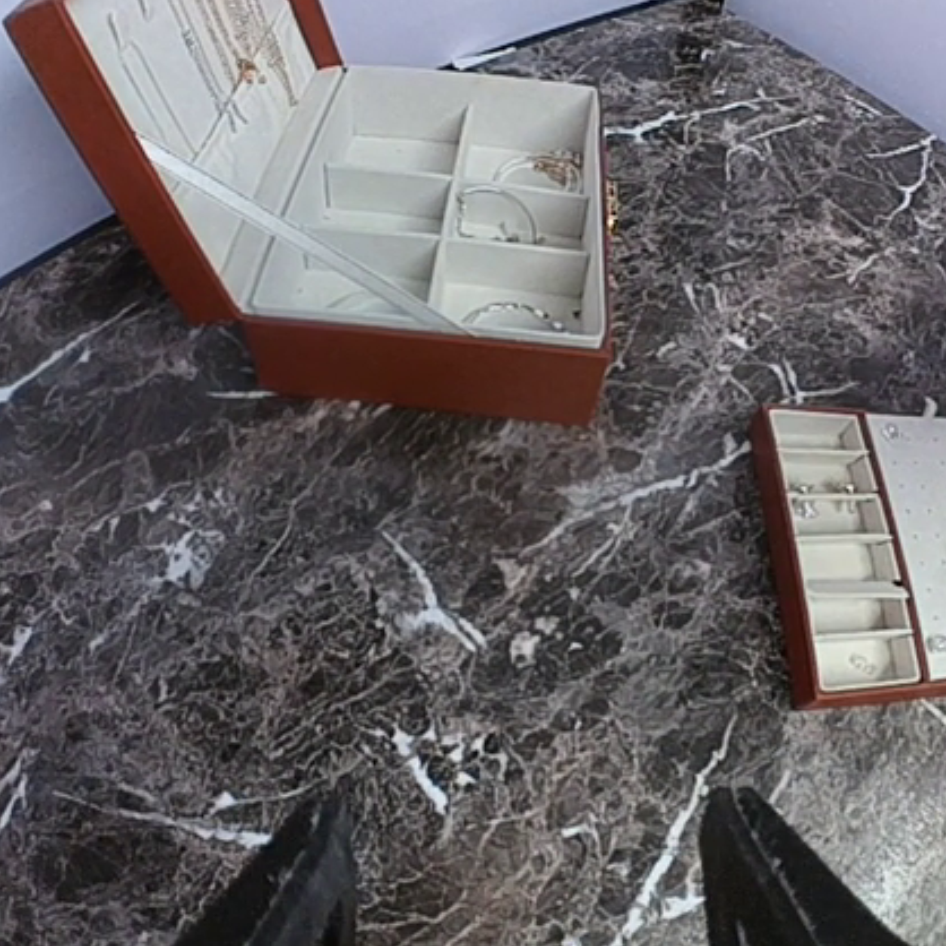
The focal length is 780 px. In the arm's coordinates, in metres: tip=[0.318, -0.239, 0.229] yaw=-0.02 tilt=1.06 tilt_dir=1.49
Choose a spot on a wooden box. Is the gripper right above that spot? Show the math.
Wooden box: pixel (474, 241)
Where the gripper would land: (467, 886)
Gap right in the image ≈ -0.007 m
Gap up in the image ≈ 0.310 m
Image right, in the arm's axes = (cos(yaw), sin(yaw)) = (cos(-0.02), sin(-0.02)) = (1.000, -0.020)
Image up, in the arm's axes = (-sin(yaw), cos(yaw)) = (0.020, 1.000)
Move = gap right × image right + gap up × image up = -0.007 × (1.000, -0.020) + 0.310 × (0.020, 1.000) = (-0.001, 0.310) m
New position = tip + move = (0.318, -0.239) + (-0.001, 0.310) = (0.317, 0.071) m
Distance to move = √((-0.001)² + 0.310²) = 0.310 m
Lined up (within 0.02 m)? 0.310 ≥ 0.02, so no
